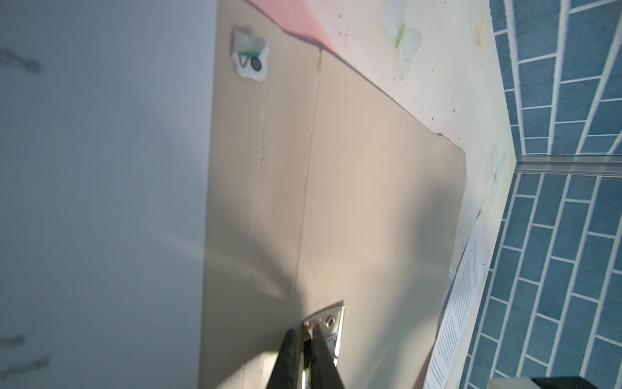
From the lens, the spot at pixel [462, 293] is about 0.360 m away.
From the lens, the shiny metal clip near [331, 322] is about 0.112 m away.
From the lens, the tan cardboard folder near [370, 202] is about 0.118 m away.
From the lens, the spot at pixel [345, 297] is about 0.117 m away.
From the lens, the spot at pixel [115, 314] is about 0.055 m away.
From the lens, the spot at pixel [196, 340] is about 0.067 m away.
